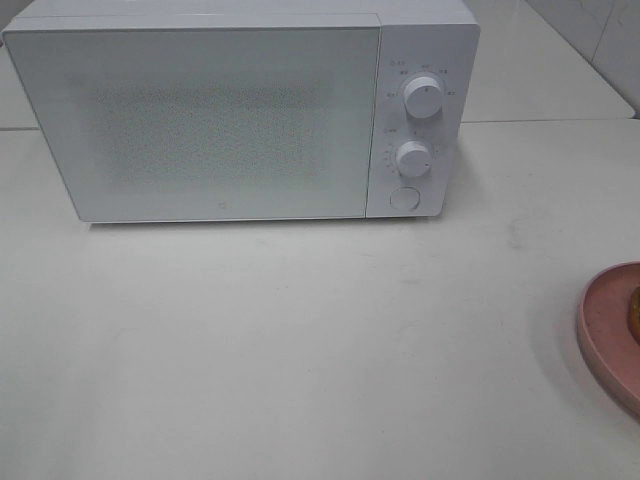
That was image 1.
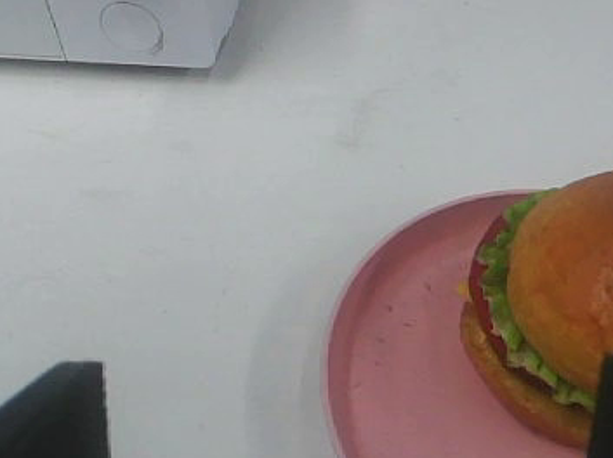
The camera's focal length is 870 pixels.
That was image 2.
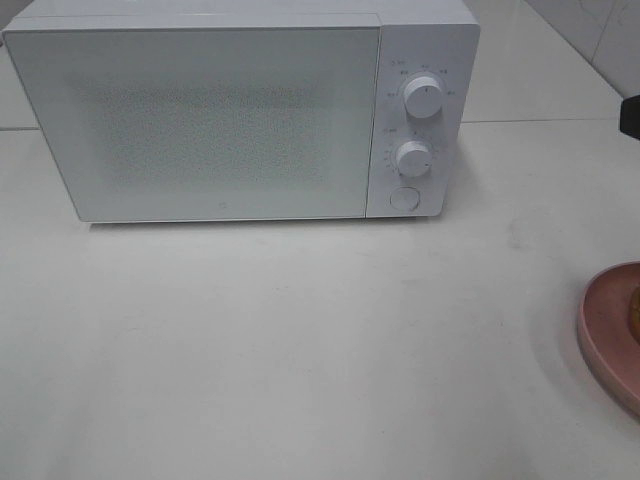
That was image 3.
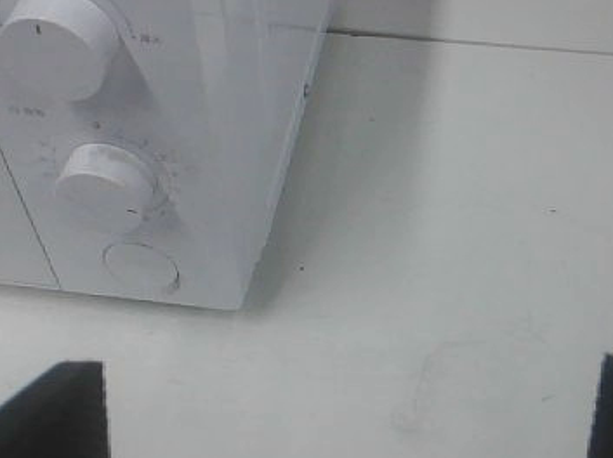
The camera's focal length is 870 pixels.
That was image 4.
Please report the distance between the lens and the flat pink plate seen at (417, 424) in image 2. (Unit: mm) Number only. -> 382
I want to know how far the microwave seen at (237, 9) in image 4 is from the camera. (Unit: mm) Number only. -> 345
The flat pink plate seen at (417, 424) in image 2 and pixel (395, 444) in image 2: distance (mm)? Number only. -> 14
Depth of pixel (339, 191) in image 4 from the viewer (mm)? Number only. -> 495
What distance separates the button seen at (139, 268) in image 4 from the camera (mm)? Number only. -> 411
